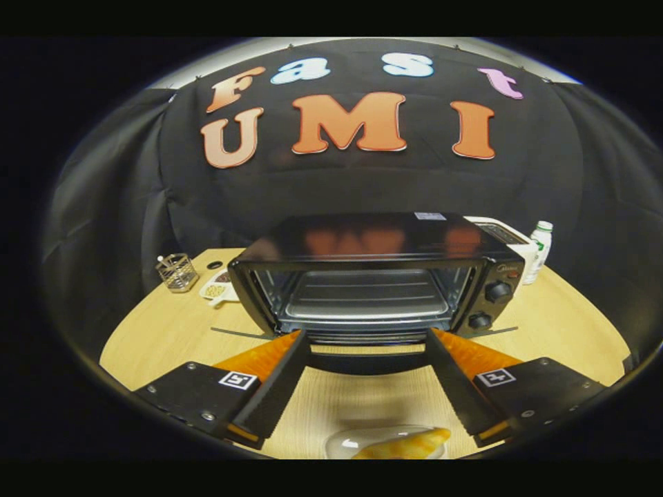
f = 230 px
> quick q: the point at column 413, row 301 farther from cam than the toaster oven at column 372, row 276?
no
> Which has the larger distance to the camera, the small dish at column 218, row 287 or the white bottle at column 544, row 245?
the small dish
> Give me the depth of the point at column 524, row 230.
about 690 millimetres
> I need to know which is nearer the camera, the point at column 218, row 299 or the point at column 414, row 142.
the point at column 218, row 299
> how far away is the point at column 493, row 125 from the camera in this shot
about 541 millimetres
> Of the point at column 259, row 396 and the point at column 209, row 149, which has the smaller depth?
the point at column 259, row 396
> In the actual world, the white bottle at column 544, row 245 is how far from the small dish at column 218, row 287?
about 818 millimetres
